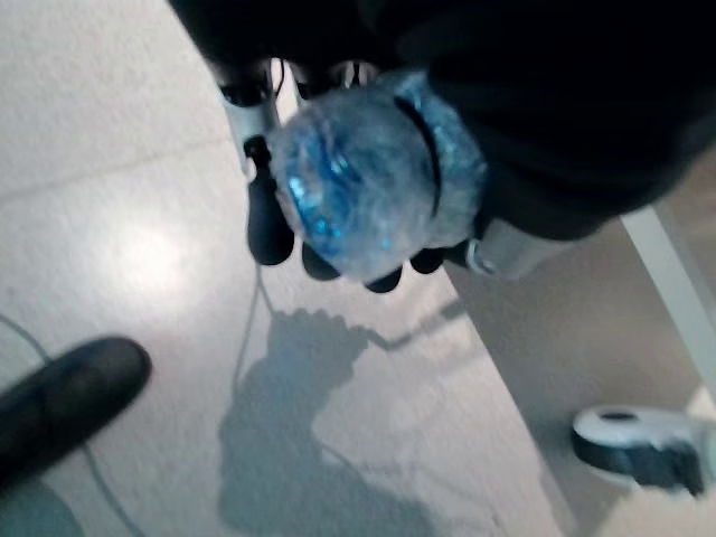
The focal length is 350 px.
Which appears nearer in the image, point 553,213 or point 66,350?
point 553,213

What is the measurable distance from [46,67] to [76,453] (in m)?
0.387

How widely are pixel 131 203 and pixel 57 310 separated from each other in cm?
12.1

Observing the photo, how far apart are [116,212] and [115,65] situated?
17.5cm

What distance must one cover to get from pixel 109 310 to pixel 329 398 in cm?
22.8

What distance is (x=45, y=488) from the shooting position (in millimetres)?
288

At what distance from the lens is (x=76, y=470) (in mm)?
297

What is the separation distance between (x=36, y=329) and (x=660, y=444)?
583 mm

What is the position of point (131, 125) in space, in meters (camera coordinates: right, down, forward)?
(-0.248, -0.172, 0.374)

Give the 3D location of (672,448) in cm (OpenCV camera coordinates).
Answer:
(28.7, 15.0, 32.3)

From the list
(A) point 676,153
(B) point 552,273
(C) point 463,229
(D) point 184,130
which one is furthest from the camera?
(B) point 552,273

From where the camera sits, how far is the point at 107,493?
299mm

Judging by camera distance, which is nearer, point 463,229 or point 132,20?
point 463,229

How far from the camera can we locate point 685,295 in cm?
29.3

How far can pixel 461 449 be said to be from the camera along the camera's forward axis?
404mm

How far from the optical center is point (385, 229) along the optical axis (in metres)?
0.079

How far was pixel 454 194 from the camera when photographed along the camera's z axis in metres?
0.082

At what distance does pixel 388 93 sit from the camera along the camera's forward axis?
0.079 meters

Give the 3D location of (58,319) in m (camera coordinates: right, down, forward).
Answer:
(-0.276, 0.029, 0.316)

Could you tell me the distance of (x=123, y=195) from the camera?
356mm

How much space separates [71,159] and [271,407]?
1.042 feet

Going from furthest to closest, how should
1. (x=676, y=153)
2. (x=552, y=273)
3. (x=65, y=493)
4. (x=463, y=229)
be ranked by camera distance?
(x=552, y=273), (x=65, y=493), (x=463, y=229), (x=676, y=153)

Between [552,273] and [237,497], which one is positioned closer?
[237,497]
